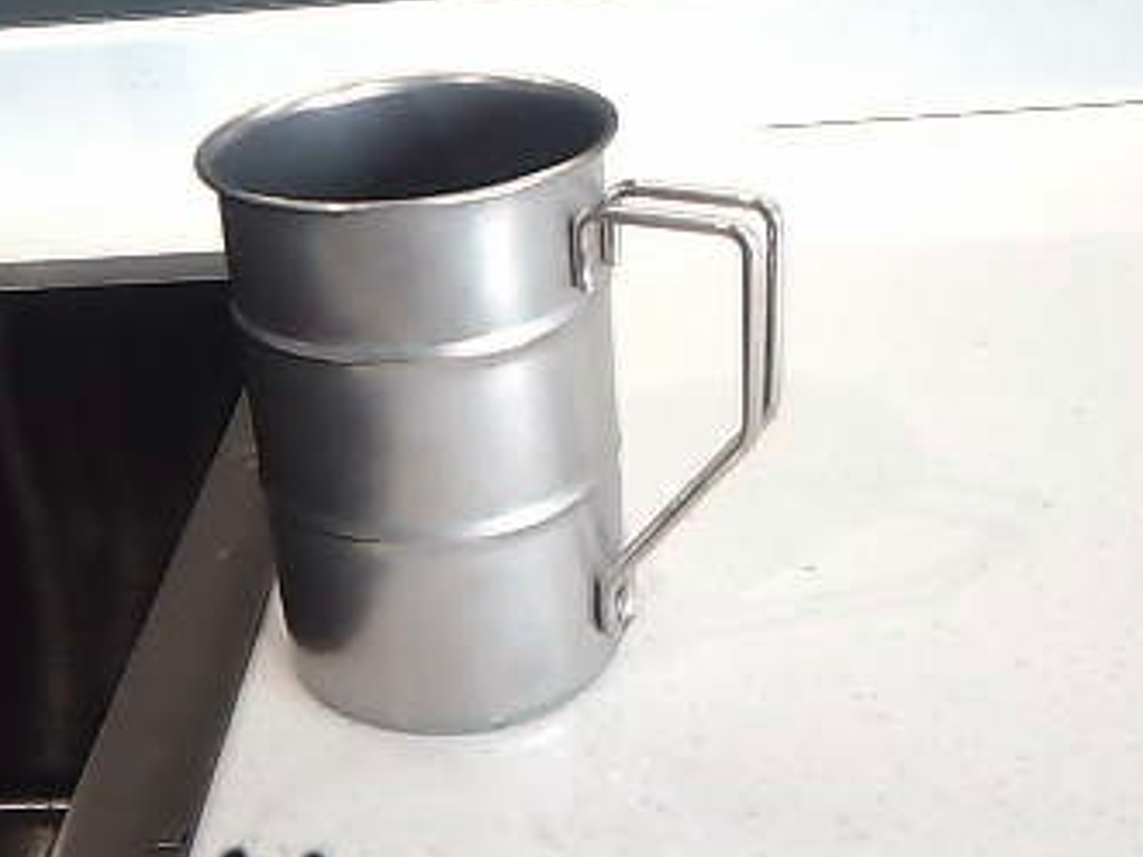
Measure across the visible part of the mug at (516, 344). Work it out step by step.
Physical size ~ 11.9 cm
Edges: (463, 74), (584, 684)
Apparent size = sqrt((584 - 463)**2 + (684 - 74)**2) = 622 px
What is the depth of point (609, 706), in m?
0.295
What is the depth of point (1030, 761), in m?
0.272
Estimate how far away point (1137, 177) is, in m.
0.520
